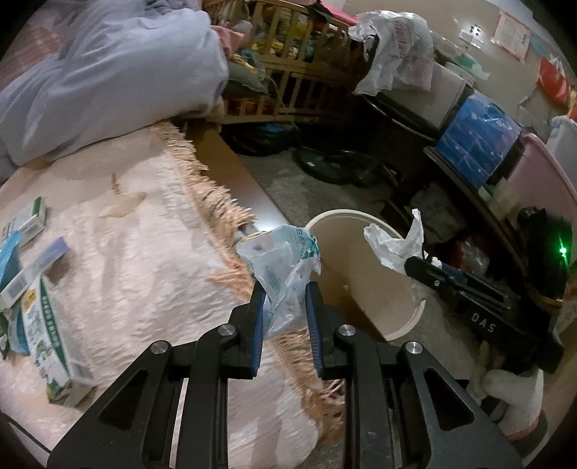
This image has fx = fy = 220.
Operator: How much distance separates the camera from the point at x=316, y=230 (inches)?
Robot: 16.1 in, roughly.
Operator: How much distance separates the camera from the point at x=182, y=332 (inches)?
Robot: 5.9 in, roughly.
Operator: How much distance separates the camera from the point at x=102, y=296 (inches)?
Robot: 5.8 in, roughly.
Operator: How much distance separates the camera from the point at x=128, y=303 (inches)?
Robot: 5.9 in, roughly.
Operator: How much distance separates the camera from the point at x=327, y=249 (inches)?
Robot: 19.7 in, roughly.
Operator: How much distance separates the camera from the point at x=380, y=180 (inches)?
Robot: 50.4 in, roughly.
